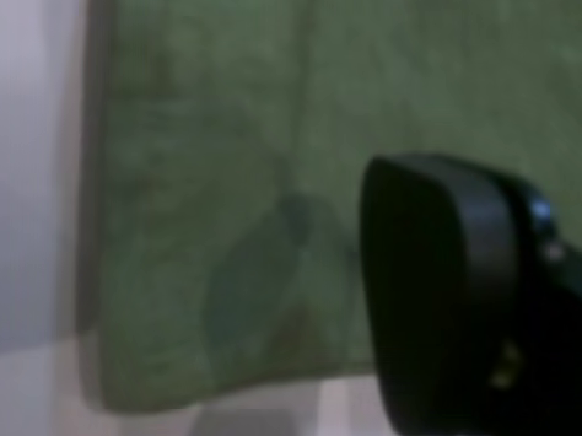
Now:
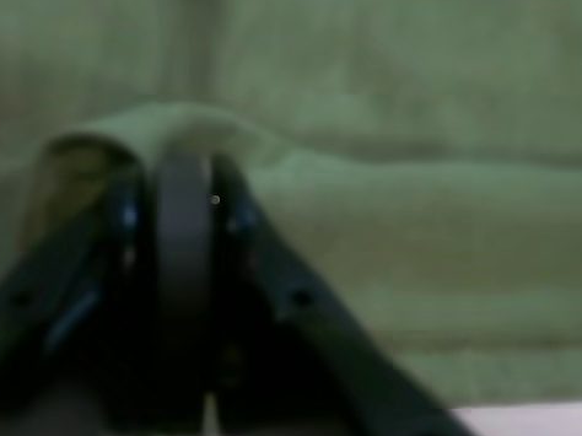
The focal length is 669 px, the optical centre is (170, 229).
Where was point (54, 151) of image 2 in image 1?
moved
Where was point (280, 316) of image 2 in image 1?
on the gripper
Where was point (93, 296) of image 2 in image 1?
on the gripper
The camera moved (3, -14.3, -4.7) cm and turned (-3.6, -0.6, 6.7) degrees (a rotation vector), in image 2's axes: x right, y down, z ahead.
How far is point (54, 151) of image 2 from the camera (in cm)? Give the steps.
Match in image 1: it moved, so can't triangulate
Estimated depth ~ 13.9 cm
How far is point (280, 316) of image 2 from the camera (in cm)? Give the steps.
Match in image 1: it moves with the camera, so can't triangulate
Estimated depth ~ 8.1 cm
